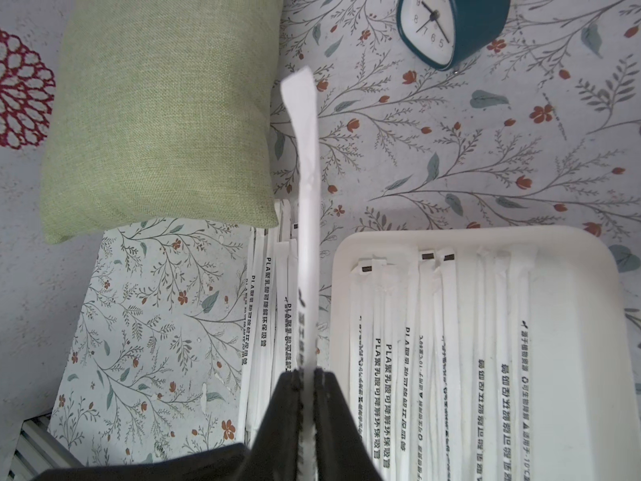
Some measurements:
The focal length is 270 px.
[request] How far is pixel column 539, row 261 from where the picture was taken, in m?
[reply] 0.226m
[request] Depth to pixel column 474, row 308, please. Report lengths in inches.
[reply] 9.3in
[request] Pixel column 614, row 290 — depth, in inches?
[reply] 7.2in
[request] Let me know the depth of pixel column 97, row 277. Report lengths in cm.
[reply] 44.8cm
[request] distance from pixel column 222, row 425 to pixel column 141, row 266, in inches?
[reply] 10.1in
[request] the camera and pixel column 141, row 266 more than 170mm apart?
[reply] Yes
